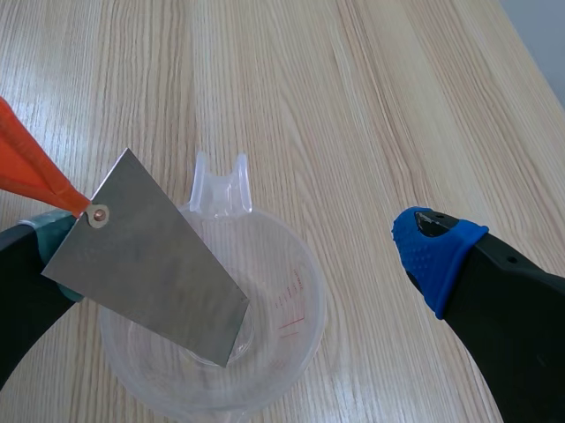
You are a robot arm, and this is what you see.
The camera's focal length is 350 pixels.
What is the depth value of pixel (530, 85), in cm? 40.0 centimetres.
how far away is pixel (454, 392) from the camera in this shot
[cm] 24.0 centimetres.
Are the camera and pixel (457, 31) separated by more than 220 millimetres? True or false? True.
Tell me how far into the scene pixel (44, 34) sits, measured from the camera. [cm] 30.2 centimetres.
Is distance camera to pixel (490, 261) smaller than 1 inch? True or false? False.
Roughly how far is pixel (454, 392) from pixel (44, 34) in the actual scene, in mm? 442 millimetres.
